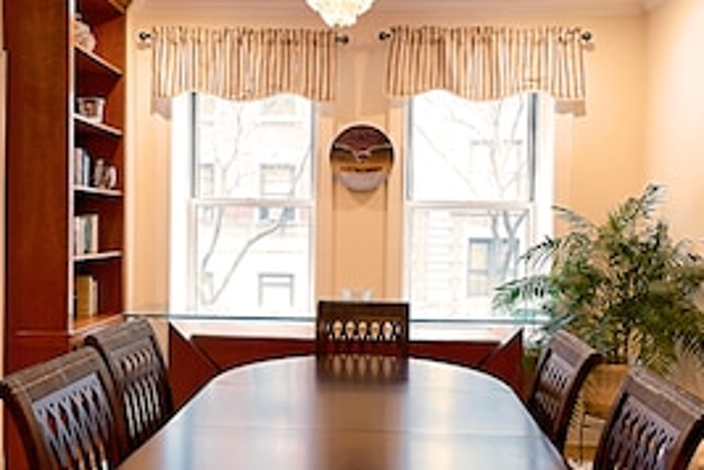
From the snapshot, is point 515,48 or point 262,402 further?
point 515,48

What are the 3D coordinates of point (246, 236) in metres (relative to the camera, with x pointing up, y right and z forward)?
(-0.01, -0.65, 5.04)

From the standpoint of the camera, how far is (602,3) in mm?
4777

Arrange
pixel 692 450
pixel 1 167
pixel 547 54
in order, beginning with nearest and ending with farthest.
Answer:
pixel 692 450 < pixel 1 167 < pixel 547 54

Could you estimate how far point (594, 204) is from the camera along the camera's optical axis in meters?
4.85

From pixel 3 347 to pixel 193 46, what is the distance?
6.61 feet

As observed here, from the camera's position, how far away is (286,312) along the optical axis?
4.99 metres

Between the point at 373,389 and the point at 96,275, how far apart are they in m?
2.58

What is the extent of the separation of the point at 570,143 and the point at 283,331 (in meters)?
2.00

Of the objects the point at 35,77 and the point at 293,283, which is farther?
the point at 293,283

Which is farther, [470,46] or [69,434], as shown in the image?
[470,46]

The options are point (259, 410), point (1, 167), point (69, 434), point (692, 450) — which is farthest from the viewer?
point (1, 167)

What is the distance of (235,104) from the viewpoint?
503 cm

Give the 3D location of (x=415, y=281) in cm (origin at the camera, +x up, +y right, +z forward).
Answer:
(-28, 38, 496)

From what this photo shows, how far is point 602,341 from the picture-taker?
161 inches

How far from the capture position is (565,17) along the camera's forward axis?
4804mm

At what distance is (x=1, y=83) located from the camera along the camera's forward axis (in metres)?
3.86

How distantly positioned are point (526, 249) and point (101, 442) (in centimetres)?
330

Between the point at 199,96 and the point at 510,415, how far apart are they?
3.31m

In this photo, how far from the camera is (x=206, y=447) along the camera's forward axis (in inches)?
79.5

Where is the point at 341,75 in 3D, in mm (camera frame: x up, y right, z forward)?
(941, -65, 4862)

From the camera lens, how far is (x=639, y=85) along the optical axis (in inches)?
189

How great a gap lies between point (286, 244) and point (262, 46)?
1.19 metres
